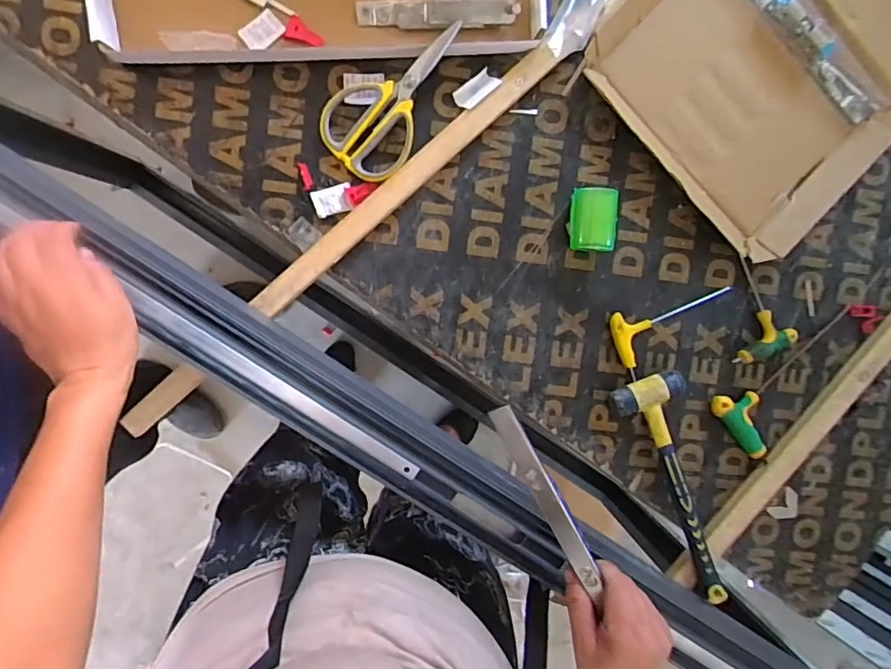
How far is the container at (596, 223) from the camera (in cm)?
55.3
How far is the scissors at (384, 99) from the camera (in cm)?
52.5
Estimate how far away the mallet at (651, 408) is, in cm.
58.9
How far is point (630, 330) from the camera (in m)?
0.571
